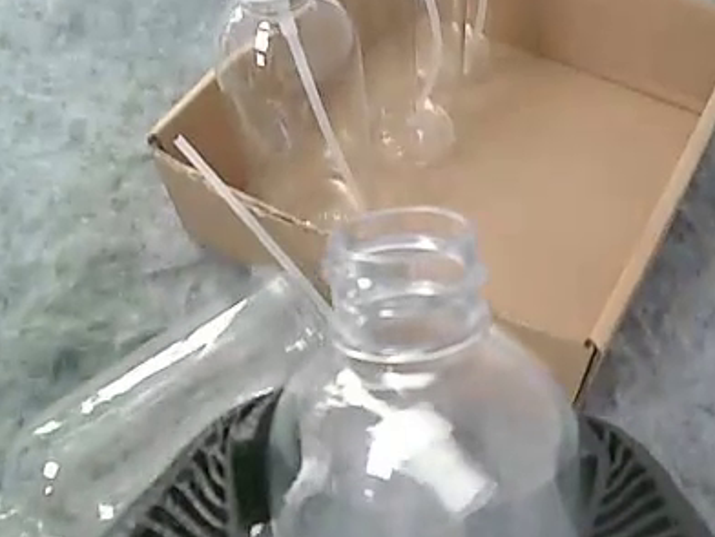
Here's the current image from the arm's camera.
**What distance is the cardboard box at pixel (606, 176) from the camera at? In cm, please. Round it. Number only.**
33

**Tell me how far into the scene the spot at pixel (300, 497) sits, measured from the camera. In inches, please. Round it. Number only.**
5

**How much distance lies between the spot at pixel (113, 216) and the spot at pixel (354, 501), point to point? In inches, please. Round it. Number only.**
10

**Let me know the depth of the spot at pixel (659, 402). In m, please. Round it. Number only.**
0.27

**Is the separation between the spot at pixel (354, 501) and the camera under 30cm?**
Yes.

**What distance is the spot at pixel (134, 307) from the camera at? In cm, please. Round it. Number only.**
31

